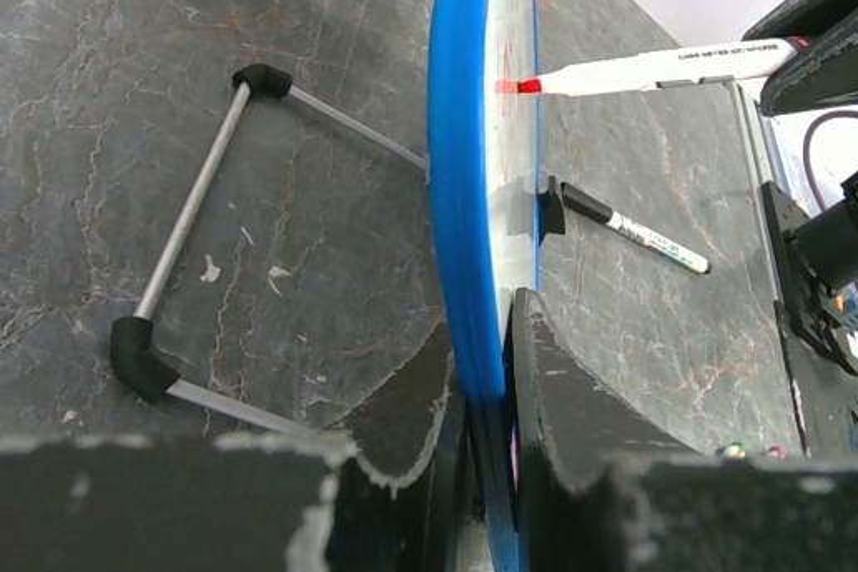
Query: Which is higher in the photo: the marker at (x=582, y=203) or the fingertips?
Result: The marker at (x=582, y=203) is higher in the photo.
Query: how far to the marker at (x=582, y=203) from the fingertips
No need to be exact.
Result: Looks like 0.28 m.
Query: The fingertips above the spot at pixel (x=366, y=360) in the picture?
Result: Yes.
